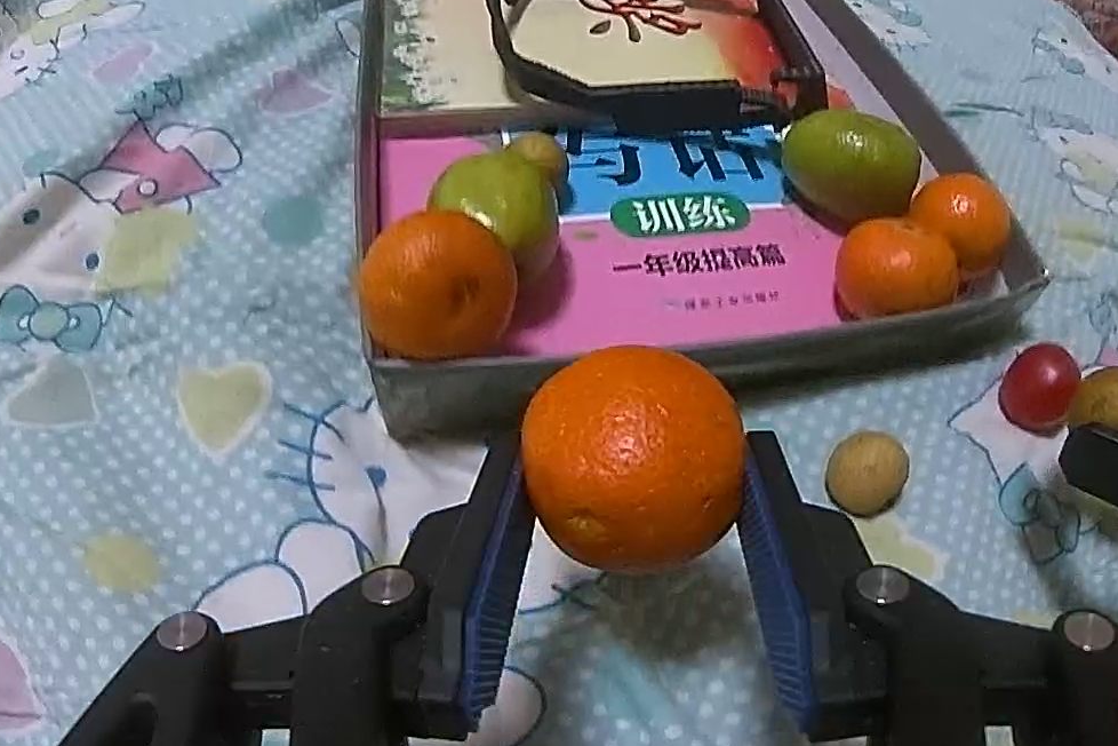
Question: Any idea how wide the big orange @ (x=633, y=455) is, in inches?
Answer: 1.4 in.

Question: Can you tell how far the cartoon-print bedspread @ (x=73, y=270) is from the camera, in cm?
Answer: 17.4 cm.

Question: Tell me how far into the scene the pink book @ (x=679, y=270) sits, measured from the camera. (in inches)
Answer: 9.1 in.

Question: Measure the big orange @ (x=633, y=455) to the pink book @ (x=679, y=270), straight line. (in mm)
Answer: 131 mm.

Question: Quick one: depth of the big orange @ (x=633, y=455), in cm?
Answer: 10.3 cm.

